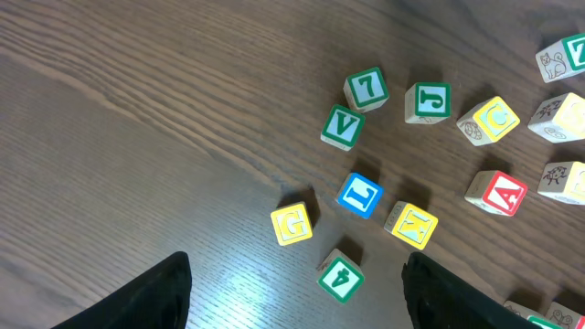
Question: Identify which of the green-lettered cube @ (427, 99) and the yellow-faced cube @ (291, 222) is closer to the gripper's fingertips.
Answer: The yellow-faced cube

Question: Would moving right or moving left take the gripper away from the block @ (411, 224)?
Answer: Left

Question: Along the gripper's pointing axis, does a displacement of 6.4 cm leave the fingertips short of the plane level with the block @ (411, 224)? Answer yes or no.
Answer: Yes

